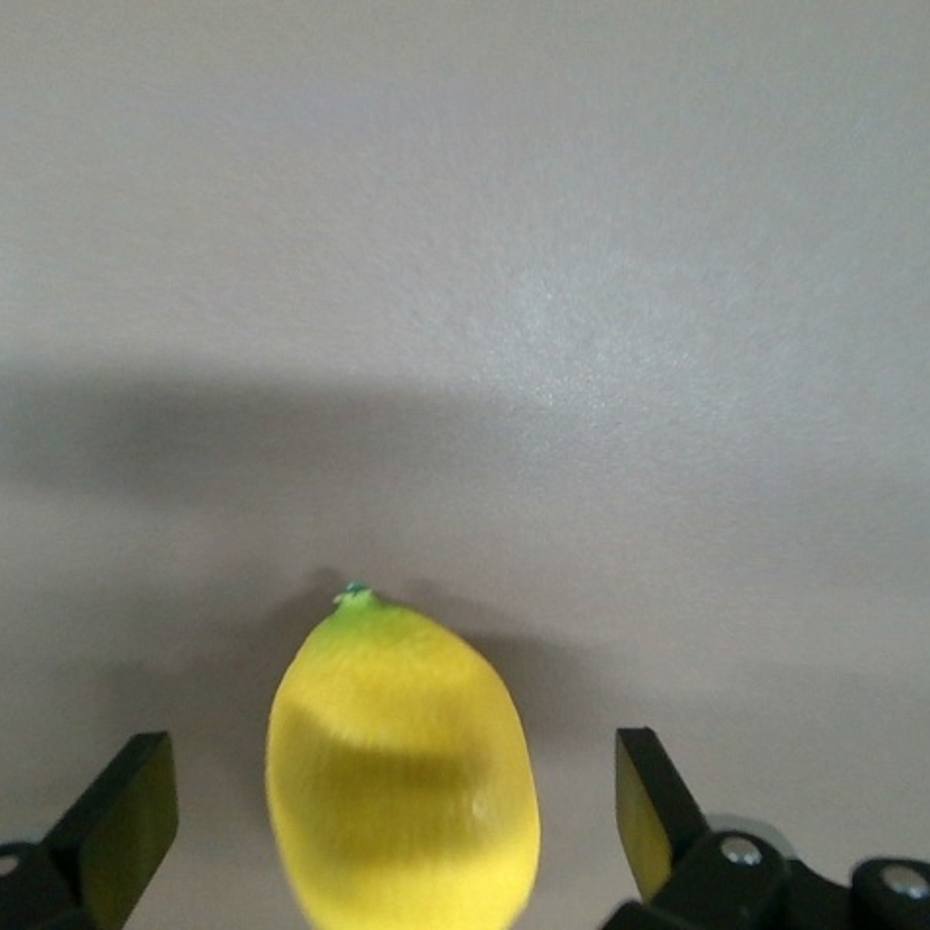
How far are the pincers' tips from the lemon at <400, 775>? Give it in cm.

1.5 cm

